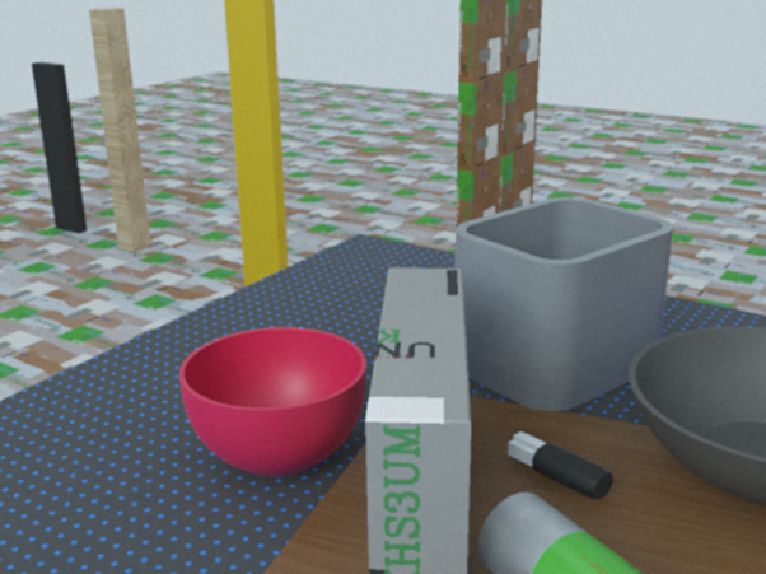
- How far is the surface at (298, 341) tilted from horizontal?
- approximately 88 deg
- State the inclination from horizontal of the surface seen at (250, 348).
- approximately 87 deg
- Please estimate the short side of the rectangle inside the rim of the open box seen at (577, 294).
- approximately 7.1 cm
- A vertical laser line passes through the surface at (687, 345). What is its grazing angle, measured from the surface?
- approximately 20 deg
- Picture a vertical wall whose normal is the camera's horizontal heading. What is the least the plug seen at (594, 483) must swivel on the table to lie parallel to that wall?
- approximately 47 deg
